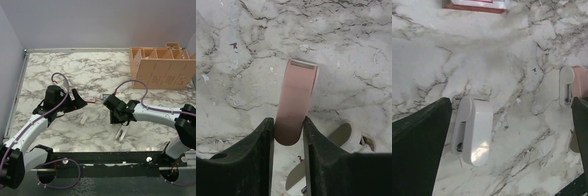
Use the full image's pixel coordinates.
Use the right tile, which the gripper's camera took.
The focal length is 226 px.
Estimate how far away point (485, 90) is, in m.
0.26
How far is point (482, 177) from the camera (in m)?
0.27
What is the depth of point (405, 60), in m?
0.20
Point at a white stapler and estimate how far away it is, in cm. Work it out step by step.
Position in the image: (473, 129)
Endpoints: (466, 162), (480, 98)
Span in pixels = sqrt((480 - 466)^2 + (162 - 98)^2) = 66 px
Physical span: about 6.2 cm
Depth = focal length * physical span / span in pixels = 226 * 6.2 / 66 = 21.2 cm
